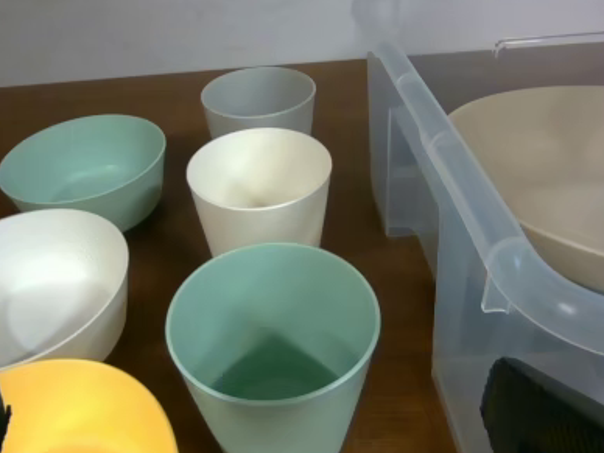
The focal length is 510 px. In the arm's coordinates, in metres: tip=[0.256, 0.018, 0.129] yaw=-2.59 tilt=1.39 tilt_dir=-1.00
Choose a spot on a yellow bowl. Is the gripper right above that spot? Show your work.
Yellow bowl: at (89, 439)
Spot straight below the gripper: below the image
Error right in the image ≈ -0.086 m
Error up in the image ≈ 0.067 m
Image right, in the arm's axes = (cos(yaw), sin(yaw)) = (cos(-2.59), sin(-2.59)) = (-0.852, -0.524)
Image up, in the arm's axes = (-sin(yaw), cos(yaw)) = (0.524, -0.852)
Move = error right × image right + error up × image up = -0.086 × (-0.852, -0.524) + 0.067 × (0.524, -0.852) = (0.108, -0.012) m
New position = tip + move = (0.256, 0.018) + (0.108, -0.012) = (0.364, 0.006) m
Distance to move = √(0.108² + (-0.012)²) = 0.109 m
Lined up (within 0.02 m)? 0.109 ≥ 0.02, so no
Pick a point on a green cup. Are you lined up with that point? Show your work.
Green cup: at (273, 312)
Spot straight below the gripper: below the image
Error right in the image ≈ 0.003 m
Error up in the image ≈ 0.102 m
Image right, in the arm's axes = (cos(yaw), sin(yaw)) = (cos(-2.59), sin(-2.59)) = (-0.852, -0.524)
Image up, in the arm's axes = (-sin(yaw), cos(yaw)) = (0.524, -0.852)
Move = error right × image right + error up × image up = 0.003 × (-0.852, -0.524) + 0.102 × (0.524, -0.852) = (0.051, -0.088) m
New position = tip + move = (0.256, 0.018) + (0.051, -0.088) = (0.307, -0.070) m
Distance to move = √(0.051² + (-0.088)²) = 0.102 m
Lined up (within 0.02 m)? 0.102 ≥ 0.02, so no
